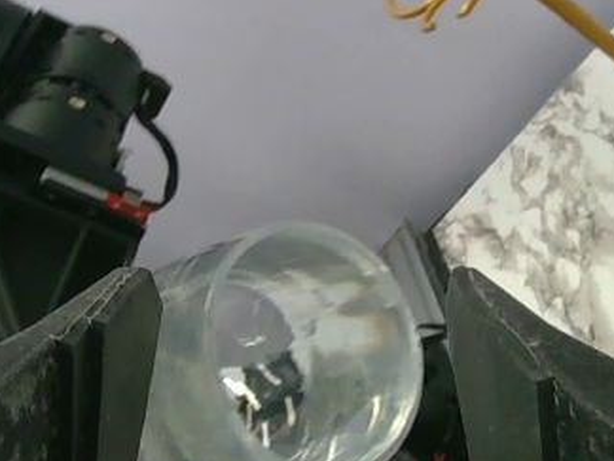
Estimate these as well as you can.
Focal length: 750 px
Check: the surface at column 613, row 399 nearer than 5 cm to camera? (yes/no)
no
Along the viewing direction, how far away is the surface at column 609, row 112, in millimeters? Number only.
702
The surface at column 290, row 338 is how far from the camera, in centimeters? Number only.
18.3
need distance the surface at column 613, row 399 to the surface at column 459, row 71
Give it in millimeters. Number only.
779
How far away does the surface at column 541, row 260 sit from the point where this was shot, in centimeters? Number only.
69.4
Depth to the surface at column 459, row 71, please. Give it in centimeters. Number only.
82.0
